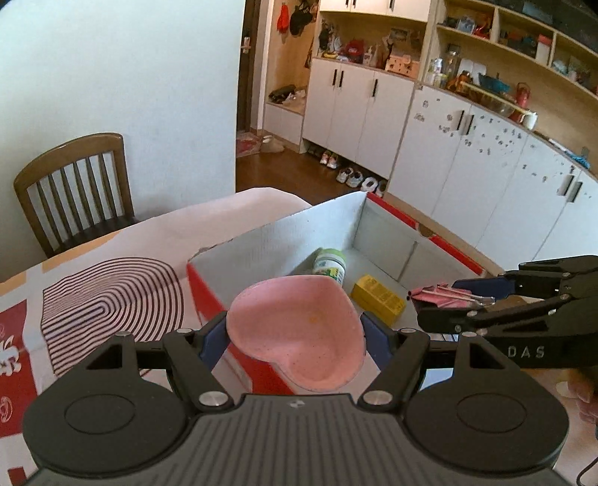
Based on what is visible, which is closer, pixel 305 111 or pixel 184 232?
pixel 184 232

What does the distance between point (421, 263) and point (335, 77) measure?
216.6 centimetres

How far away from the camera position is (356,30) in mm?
1897

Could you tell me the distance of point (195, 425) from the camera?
49 millimetres

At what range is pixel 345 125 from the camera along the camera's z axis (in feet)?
6.996

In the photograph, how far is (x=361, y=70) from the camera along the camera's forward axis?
5.873ft

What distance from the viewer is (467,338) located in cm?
8.4

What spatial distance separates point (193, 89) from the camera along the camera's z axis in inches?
37.15

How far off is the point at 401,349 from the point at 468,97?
6.606 feet

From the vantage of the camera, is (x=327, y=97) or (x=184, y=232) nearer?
(x=184, y=232)

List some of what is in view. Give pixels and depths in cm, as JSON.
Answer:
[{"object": "pink dish", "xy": [299, 329], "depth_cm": 15.0}, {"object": "green-lidded jar", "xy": [330, 264], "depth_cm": 37.0}, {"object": "red box", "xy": [209, 292], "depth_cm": 23.2}]

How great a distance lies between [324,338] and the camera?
5.67 inches

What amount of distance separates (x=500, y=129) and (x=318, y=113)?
1553 mm

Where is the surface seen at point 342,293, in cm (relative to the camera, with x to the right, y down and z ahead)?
(2.6, 2.5, 15.3)

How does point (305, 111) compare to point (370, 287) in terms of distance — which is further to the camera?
point (305, 111)

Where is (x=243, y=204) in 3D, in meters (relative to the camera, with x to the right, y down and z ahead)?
(-0.100, -0.087, 0.530)

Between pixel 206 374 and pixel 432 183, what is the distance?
202.2 centimetres

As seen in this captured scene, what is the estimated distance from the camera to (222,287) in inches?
12.11
